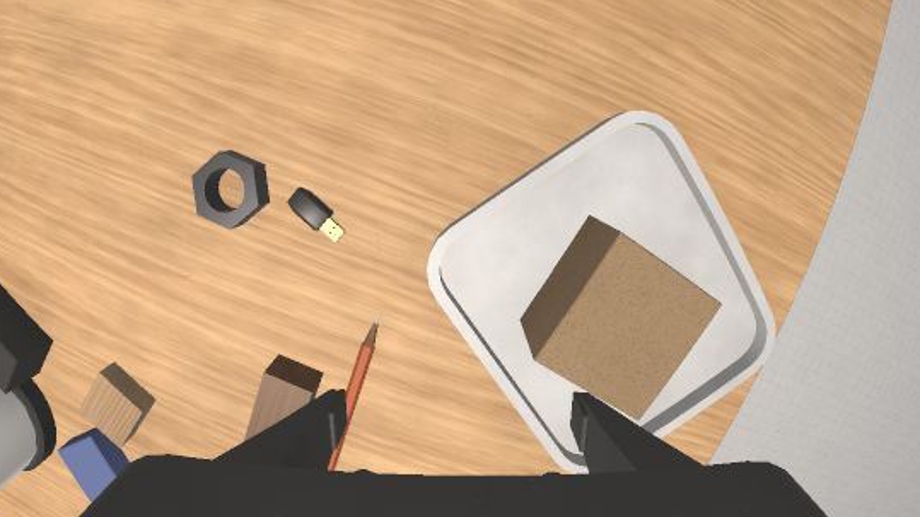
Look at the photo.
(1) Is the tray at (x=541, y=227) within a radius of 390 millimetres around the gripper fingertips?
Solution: Yes
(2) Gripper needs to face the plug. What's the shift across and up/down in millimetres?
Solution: Left by 80 millimetres and up by 42 millimetres
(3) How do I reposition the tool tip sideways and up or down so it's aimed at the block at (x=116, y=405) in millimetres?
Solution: Left by 228 millimetres and down by 81 millimetres
